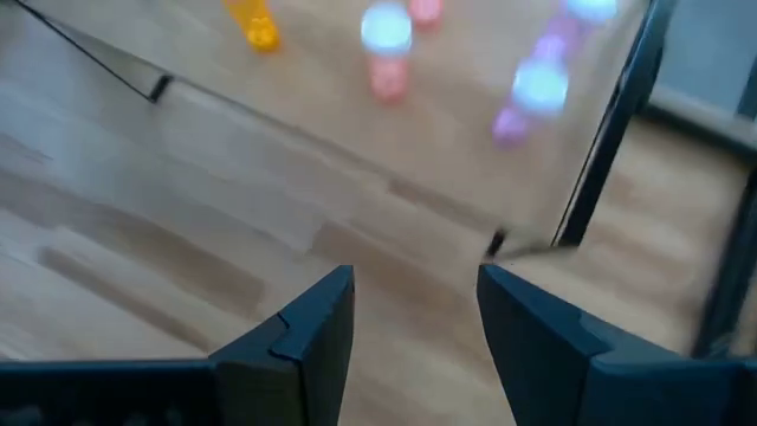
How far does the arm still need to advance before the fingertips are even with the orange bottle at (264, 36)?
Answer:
Looks like 185 millimeters.
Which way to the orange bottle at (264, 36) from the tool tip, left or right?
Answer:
Left!
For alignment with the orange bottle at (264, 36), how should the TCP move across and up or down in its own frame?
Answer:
Move 93 millimeters to the left and 77 millimeters up.
